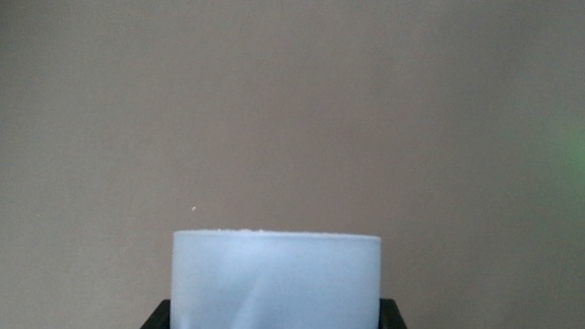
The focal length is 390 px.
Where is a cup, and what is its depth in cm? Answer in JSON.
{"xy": [276, 310], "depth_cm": 11.7}
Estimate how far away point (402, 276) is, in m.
0.538
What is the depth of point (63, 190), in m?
0.508
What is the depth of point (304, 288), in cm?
11.8
